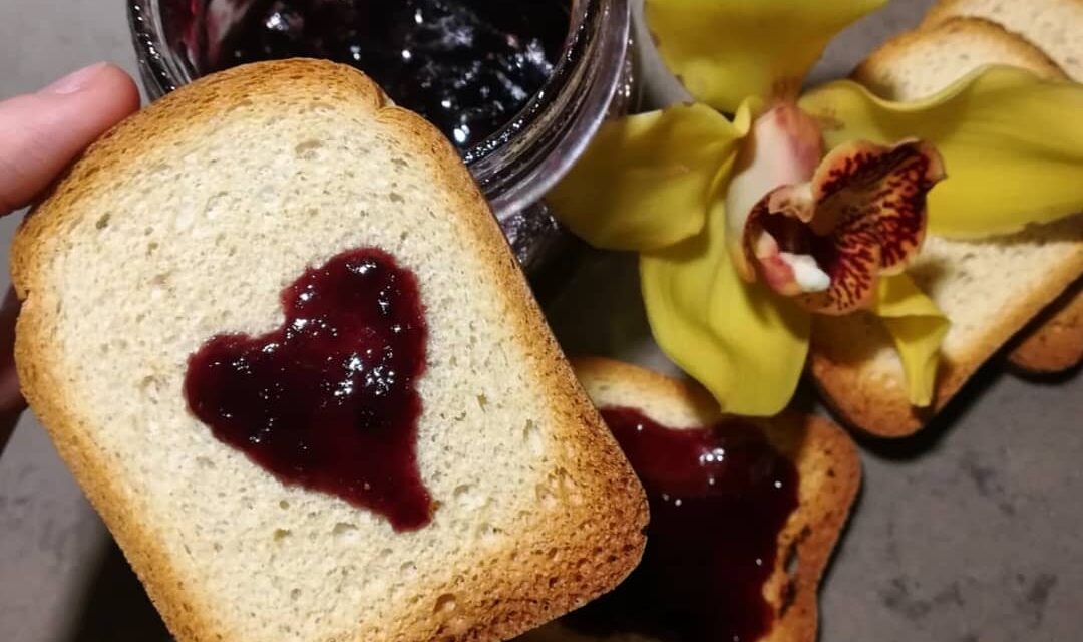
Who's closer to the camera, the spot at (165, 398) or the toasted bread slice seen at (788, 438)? The spot at (165, 398).
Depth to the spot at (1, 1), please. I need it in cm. 44.7 cm.
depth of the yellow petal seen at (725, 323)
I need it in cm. 39.8 cm.
